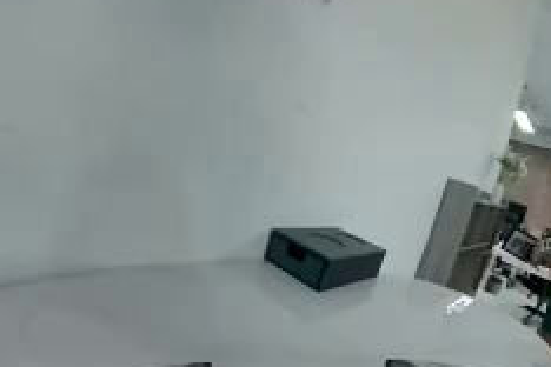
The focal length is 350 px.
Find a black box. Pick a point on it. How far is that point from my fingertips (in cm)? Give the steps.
Where the fingertips would meet: at (326, 355), depth: about 11.0 cm
Black box: at (326, 259), depth: about 65.0 cm
Ahead = object depth - fingertip depth = 65.0 - 11.0 = 54.0 cm
Right of the fingertips: about 3.6 cm
Down from the fingertips: about 7.2 cm
Total distance = sqrt(ahead^2 + right^2 + down^2) = sqrt(54.0^2 + 3.6^2 + 7.2^2) = 54.6 cm
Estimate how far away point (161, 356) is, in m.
0.353
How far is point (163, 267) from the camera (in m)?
0.559
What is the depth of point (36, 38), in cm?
33.7
